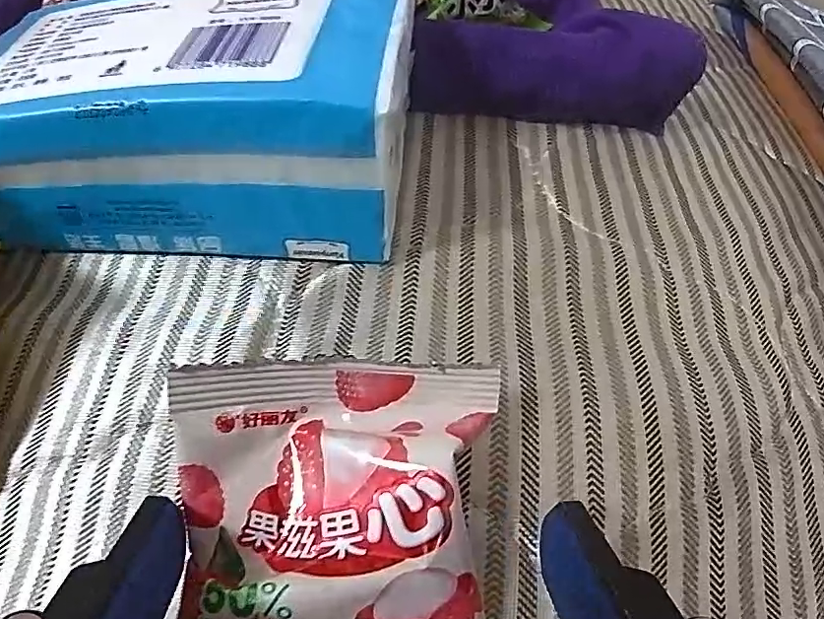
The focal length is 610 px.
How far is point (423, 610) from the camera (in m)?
0.105
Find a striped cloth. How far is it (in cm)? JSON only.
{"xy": [691, 331], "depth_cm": 15.9}
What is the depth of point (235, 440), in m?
0.114
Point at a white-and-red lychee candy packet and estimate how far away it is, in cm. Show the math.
Position in the image: (330, 572)
Edges: (189, 532), (468, 535)
Apparent size = sqrt((468 - 189)^2 + (535 - 532)^2) = 279 px
Real size: about 5.3 cm
Depth = focal length * real size / apparent size = 610 * 5.3 / 279 = 11.6 cm
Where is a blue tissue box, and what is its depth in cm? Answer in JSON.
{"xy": [204, 117], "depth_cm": 13.8}
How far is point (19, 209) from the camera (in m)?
0.168
